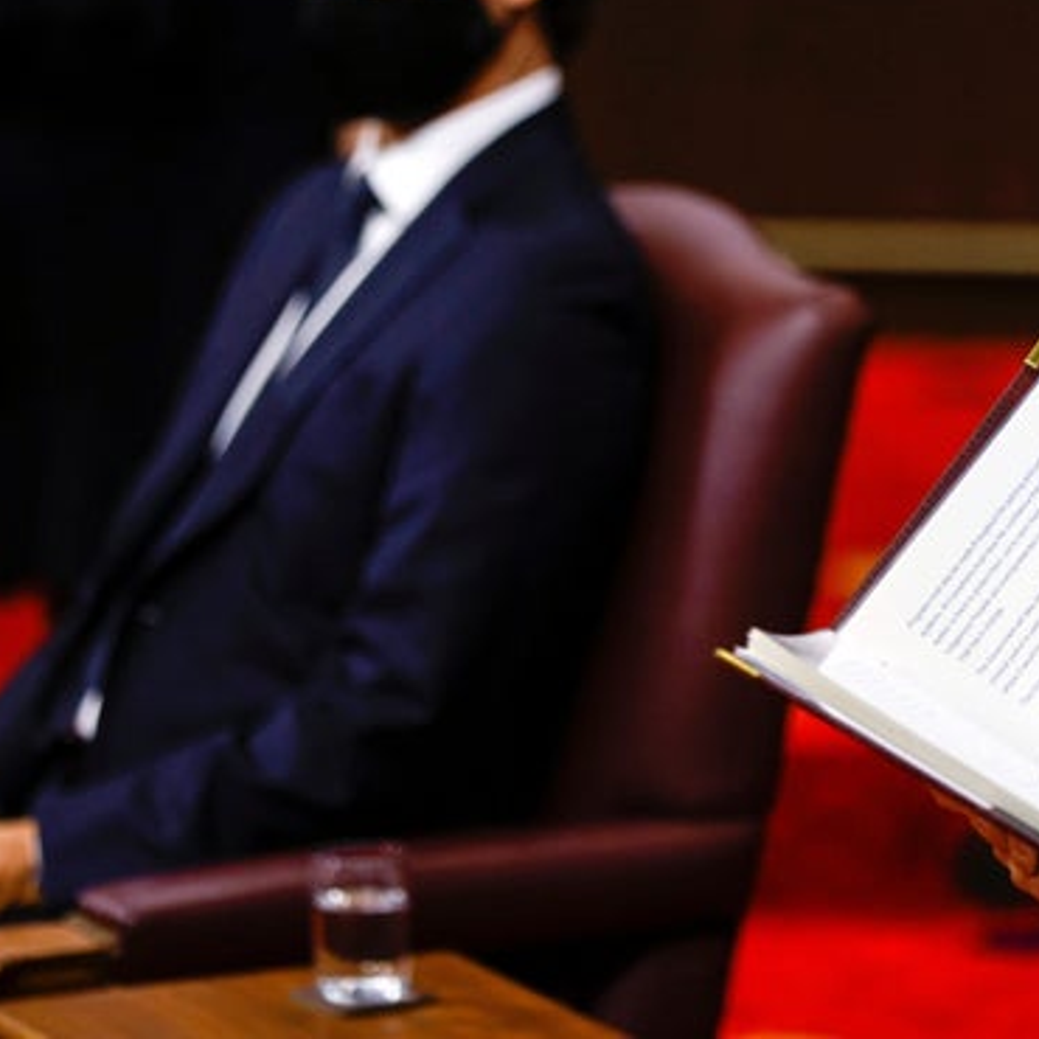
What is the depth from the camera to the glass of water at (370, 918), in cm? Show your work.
Edge pixels: (355, 846), (367, 1011)
Physical size parallel to the image plane ≈ 9.1 cm
Size in the image = sqrt((367 - 355)^2 + (1011 - 846)^2) = 165 px
Focal length ≈ 11330 px
Distance = focal length * physical size / size in the image = 11330 * 9.1 / 165 = 624.9 cm
